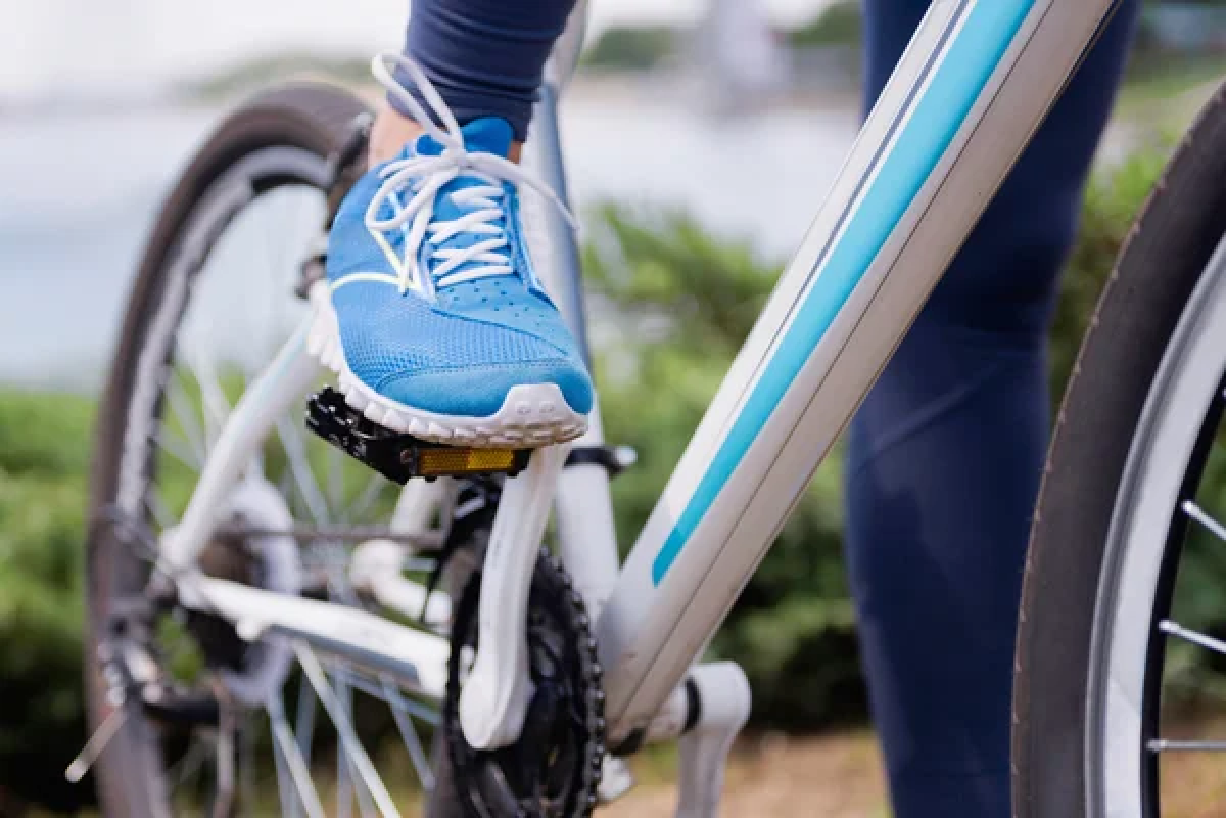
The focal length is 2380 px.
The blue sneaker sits 1.25 m from the camera.
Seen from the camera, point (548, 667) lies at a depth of 1.38 m.
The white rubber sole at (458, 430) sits 1.22 m from the camera.
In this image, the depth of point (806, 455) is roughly 1.29 m.
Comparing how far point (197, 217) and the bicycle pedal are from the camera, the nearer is the bicycle pedal.
